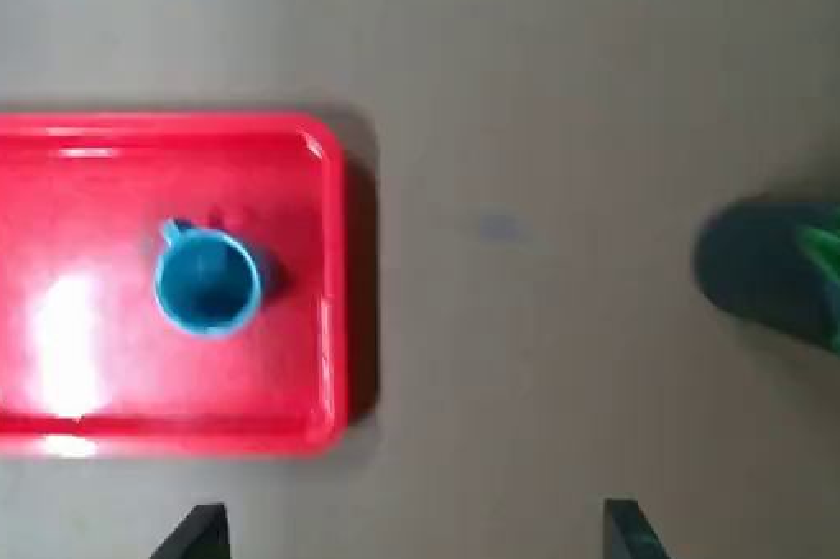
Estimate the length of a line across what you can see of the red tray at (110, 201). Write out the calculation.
Real size ≈ 26.4 cm
Edge pixels: (150, 114), (153, 453)
Size in the image = √((153 − 150)² + (453 − 114)²) = 339 px
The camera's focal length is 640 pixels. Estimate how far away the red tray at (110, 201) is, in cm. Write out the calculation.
Depth = focal length × real size / size in the image = 640 × 26.4 / 339 = 49.8 cm
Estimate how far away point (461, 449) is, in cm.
53.6
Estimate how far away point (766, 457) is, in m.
0.537
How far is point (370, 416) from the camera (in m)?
0.533
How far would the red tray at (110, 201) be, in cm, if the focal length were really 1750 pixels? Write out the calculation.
Depth = focal length × real size / size in the image = 1750 × 26.4 / 339 = 136.3 cm
